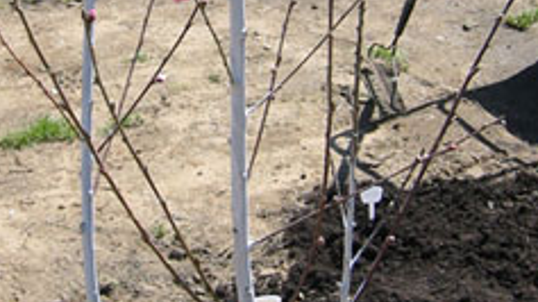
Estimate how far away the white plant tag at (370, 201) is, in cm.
227.3
